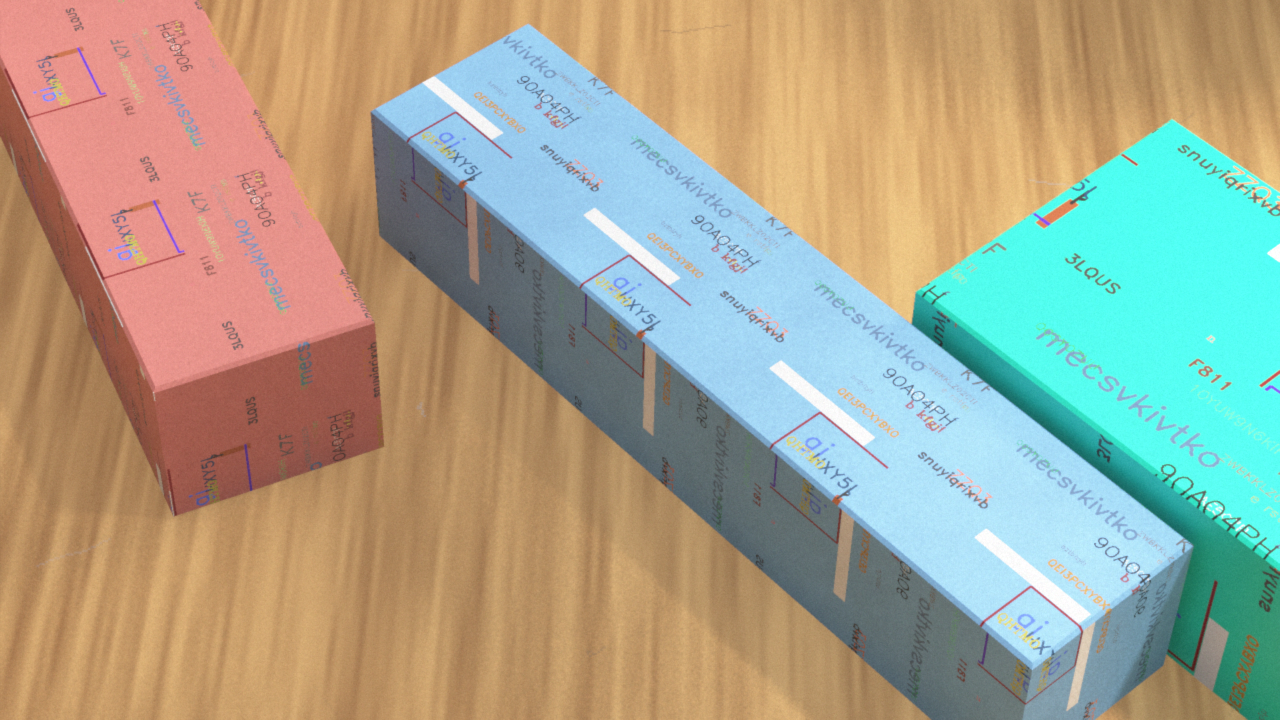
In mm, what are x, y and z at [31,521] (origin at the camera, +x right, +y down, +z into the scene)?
(-126, 34, 599)

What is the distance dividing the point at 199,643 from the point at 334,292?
0.250ft

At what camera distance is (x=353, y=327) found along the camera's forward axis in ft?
1.91

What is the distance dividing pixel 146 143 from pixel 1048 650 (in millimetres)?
224

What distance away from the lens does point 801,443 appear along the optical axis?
56.4cm

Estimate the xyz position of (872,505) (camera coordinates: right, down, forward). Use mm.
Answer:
(45, 28, 554)

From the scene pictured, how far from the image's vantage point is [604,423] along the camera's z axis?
2.015 feet

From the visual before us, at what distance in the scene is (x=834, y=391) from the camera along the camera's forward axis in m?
0.57

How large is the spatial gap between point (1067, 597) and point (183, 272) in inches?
7.56

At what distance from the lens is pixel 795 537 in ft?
1.88

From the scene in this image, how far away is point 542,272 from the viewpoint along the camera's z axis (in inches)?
23.69

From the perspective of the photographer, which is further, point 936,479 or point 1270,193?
point 1270,193

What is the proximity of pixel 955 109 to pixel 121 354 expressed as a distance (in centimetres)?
21.3

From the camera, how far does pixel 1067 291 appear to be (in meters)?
0.58

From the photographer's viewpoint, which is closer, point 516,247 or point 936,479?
point 936,479

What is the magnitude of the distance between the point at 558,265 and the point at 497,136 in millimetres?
41

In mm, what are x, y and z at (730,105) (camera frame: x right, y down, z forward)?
(22, -61, 688)

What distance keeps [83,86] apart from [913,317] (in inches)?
7.45

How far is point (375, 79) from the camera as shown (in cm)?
69.2

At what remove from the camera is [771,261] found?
59.7 cm

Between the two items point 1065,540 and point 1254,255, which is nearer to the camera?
point 1065,540
